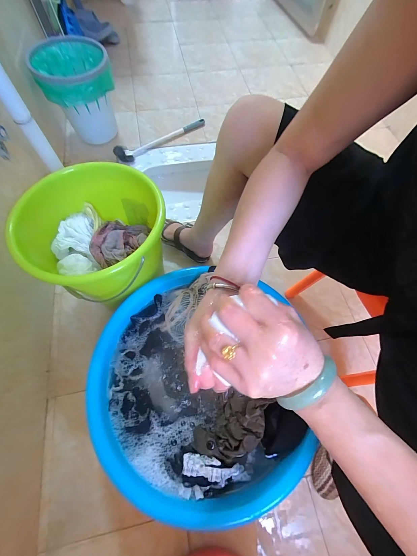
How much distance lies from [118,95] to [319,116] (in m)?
1.154

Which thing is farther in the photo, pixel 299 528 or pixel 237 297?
pixel 299 528

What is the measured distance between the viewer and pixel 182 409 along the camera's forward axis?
0.488m

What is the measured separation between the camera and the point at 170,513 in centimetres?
40.2

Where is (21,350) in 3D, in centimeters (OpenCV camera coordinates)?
(-44.4, 17.3, 54.5)

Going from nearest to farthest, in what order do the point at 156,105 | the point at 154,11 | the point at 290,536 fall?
the point at 290,536
the point at 156,105
the point at 154,11

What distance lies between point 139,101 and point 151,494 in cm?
146.3

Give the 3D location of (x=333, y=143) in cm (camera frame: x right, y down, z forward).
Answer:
(14.7, -15.8, 26.9)

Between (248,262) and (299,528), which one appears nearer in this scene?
(248,262)

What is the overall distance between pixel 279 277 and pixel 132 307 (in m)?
0.493

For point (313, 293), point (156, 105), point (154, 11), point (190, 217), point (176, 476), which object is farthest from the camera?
point (154, 11)

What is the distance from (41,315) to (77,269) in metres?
0.263

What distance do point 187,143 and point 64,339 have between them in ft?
3.089

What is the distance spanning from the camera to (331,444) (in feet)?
0.636

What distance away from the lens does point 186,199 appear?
1.098 metres

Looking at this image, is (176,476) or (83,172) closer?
(176,476)

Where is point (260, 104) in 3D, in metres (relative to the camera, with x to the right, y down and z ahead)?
(0.083, -0.277, 0.367)

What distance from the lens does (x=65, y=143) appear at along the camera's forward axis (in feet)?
3.225

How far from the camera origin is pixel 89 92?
2.605 feet

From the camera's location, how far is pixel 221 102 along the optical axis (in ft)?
3.865

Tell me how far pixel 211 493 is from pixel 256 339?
44.0cm

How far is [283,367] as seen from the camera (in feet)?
0.603

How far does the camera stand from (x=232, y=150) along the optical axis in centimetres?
40.7
